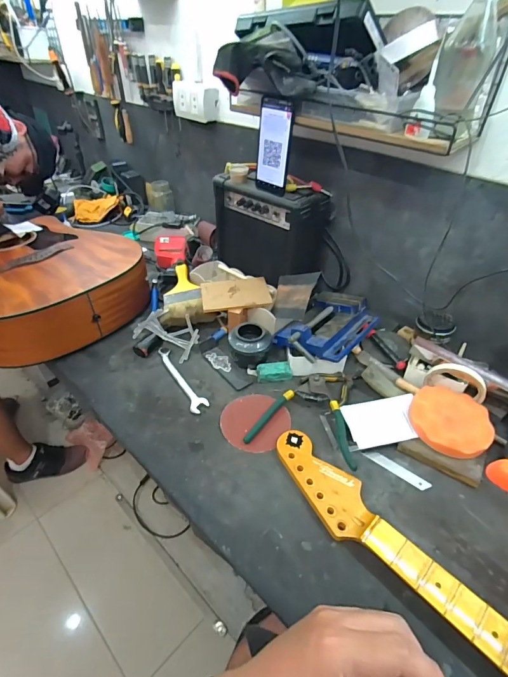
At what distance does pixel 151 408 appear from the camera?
0.648 meters

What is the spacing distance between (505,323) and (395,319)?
218 mm

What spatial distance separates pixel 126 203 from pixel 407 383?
109.0 cm

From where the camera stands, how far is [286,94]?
61.6cm

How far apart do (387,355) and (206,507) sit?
0.434 m

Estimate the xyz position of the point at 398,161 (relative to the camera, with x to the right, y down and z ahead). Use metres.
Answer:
(0.272, -0.334, 0.689)

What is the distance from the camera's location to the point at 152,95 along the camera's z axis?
1.030 metres

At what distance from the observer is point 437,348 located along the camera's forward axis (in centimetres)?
64.4

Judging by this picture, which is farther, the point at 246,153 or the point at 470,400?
the point at 246,153

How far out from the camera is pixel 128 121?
1168mm

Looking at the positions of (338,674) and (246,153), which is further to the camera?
(246,153)

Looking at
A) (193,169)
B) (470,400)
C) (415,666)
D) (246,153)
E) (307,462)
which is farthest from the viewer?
(193,169)

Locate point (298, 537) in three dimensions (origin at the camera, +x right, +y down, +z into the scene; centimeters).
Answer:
(5.9, 26.4, 48.4)

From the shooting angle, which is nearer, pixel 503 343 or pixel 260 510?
pixel 260 510

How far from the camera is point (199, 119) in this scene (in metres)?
0.922

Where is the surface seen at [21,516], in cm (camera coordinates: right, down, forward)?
(-78.5, 59.9, 123.3)

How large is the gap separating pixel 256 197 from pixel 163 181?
0.524 metres

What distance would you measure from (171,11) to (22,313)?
0.813m

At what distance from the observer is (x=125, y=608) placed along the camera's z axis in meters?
1.066

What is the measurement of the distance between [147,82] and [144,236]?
415mm

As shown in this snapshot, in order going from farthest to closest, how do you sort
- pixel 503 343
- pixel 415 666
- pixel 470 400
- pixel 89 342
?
pixel 89 342 → pixel 503 343 → pixel 470 400 → pixel 415 666

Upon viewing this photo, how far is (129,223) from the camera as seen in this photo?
4.106 ft

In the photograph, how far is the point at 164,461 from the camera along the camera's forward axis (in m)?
0.567
